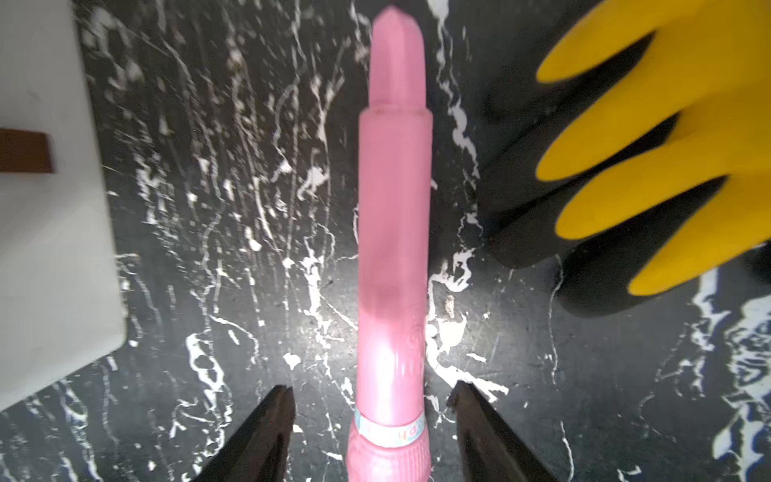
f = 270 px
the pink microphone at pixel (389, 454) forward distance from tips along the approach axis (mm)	10
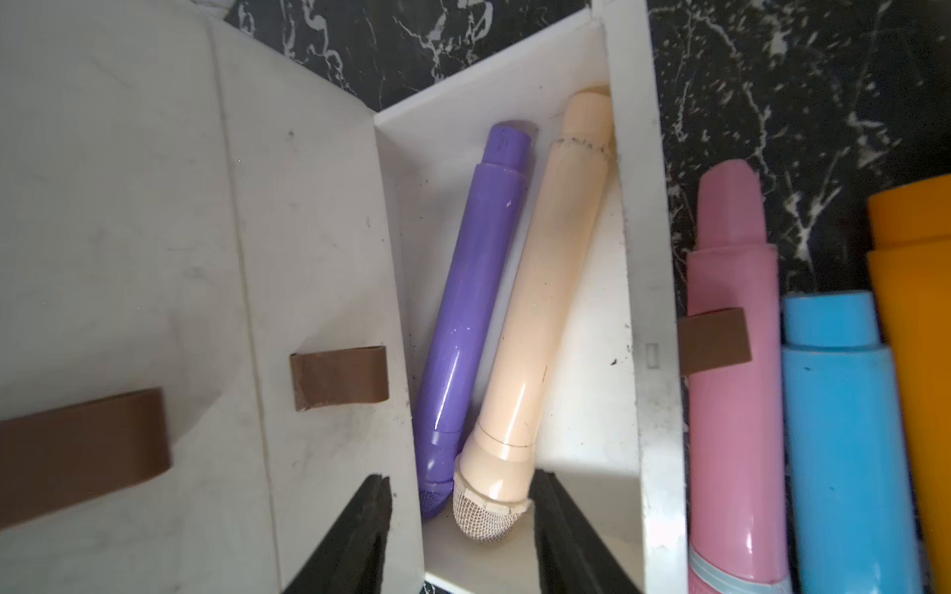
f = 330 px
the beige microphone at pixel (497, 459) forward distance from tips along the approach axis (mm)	65
